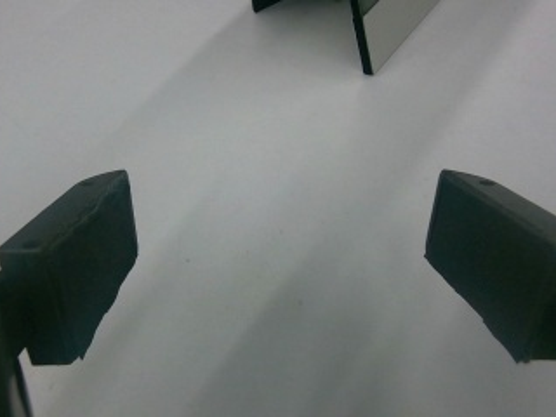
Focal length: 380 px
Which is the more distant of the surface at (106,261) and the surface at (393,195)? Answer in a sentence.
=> The farther one is the surface at (393,195).
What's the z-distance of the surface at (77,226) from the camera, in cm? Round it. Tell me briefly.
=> Looks like 7 cm.
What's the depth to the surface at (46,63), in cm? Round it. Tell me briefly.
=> Close to 24 cm.
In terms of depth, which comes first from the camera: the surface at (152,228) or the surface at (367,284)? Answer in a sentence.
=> The surface at (367,284) is closest.
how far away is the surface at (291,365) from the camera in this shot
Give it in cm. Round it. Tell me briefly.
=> Roughly 12 cm.
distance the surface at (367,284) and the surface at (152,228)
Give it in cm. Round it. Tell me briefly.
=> About 9 cm, straight-line.
